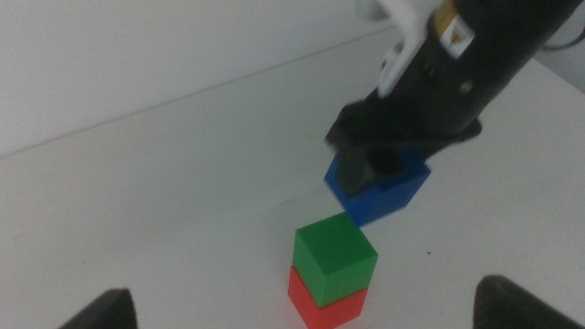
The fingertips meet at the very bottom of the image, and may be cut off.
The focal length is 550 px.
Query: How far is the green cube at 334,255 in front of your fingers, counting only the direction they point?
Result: 289 mm
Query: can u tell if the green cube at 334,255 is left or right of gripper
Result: Right
